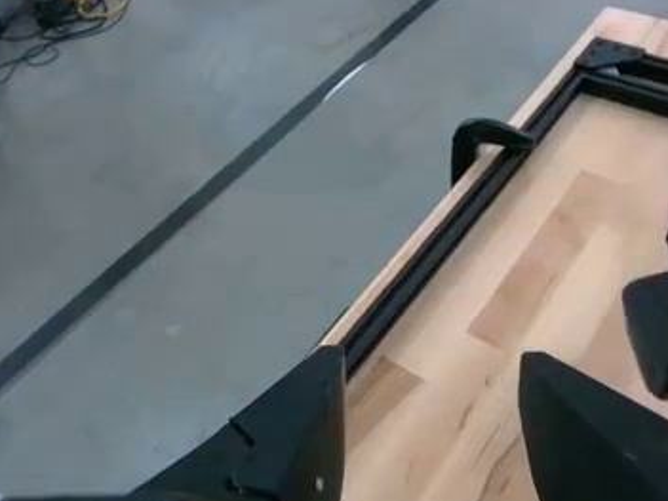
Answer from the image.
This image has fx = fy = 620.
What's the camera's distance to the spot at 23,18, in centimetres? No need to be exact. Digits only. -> 304
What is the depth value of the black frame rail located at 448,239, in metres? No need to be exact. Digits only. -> 0.55
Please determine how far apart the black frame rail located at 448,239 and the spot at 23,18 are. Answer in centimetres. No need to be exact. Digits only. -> 313
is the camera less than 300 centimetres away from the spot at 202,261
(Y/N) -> Y
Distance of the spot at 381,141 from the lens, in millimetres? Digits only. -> 2039
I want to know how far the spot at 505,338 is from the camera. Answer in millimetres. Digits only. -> 484
